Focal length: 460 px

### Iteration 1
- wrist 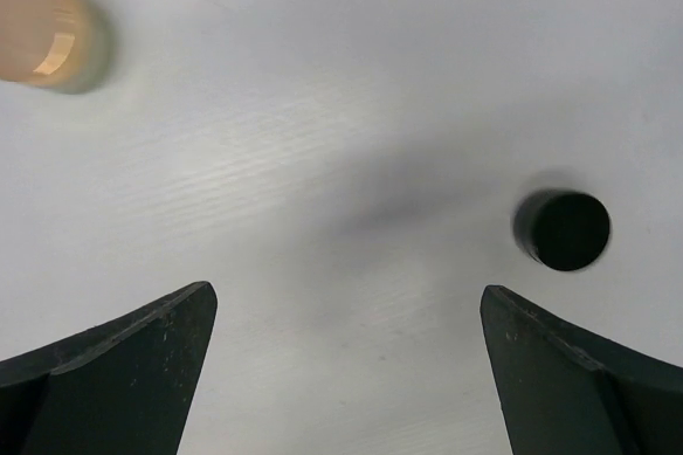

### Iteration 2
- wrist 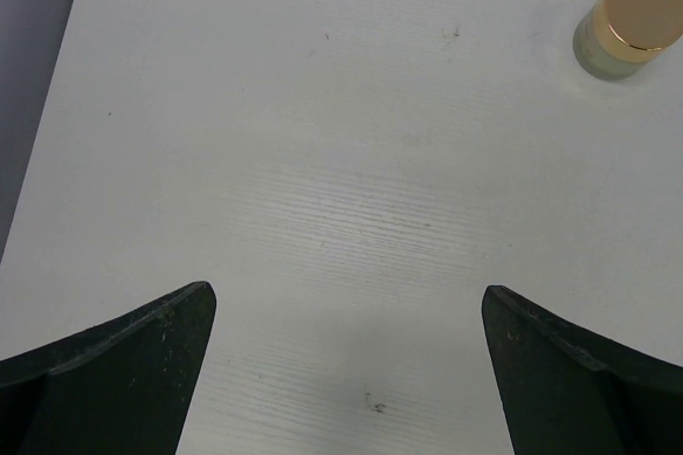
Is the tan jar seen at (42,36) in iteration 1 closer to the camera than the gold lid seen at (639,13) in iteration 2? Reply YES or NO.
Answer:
YES
